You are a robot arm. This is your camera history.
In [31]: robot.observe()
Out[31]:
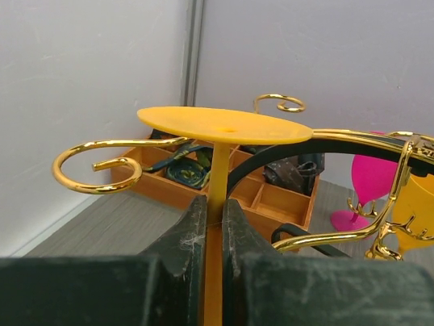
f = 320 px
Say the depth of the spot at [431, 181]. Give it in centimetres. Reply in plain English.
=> Around 42.0 cm.
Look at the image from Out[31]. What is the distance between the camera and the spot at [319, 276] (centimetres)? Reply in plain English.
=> Approximately 3.3 cm.
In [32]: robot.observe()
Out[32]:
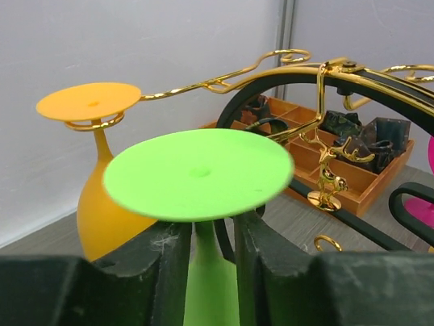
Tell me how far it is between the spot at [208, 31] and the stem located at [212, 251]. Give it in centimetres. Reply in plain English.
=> Roughly 55.3 cm.
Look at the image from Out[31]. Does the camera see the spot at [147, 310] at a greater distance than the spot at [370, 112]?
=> no
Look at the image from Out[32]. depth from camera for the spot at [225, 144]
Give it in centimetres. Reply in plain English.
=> 14.5 cm from the camera.
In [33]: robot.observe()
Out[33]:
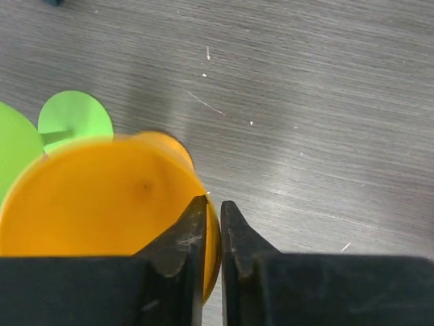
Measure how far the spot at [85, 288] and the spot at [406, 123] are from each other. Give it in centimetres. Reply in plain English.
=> It comes to 27.8 cm.
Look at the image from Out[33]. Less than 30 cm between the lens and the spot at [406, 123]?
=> yes
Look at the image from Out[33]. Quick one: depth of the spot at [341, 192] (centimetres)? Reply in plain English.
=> Roughly 27.0 cm.
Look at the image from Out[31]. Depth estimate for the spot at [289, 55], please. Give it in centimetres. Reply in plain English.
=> Around 66.4 cm.
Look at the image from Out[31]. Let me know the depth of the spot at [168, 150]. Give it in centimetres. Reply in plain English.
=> Estimated at 60.5 cm.
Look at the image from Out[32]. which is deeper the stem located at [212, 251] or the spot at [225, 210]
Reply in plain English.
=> I think the stem located at [212, 251].
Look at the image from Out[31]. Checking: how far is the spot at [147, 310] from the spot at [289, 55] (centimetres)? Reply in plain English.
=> roughly 69.4 cm
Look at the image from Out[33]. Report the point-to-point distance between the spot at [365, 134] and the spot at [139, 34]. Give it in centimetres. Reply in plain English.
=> Roughly 20.4 cm in a straight line.
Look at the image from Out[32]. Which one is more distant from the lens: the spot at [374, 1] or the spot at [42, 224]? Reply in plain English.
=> Probably the spot at [374, 1].
